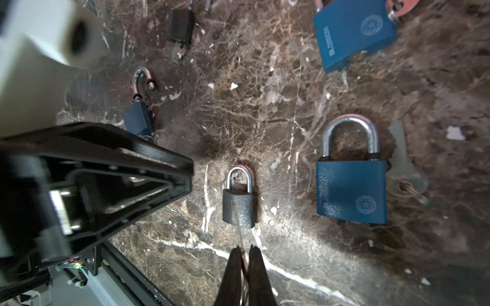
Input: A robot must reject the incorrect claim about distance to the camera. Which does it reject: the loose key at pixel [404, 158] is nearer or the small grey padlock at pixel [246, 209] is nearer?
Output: the small grey padlock is nearer
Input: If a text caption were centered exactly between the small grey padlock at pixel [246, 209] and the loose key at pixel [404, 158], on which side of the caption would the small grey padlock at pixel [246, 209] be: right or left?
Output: left
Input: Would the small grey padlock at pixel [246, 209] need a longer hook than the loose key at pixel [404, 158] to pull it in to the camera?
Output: yes
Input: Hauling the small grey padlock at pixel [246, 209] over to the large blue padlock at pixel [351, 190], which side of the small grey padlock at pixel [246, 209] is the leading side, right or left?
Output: right
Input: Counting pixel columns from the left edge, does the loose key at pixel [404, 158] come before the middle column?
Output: no
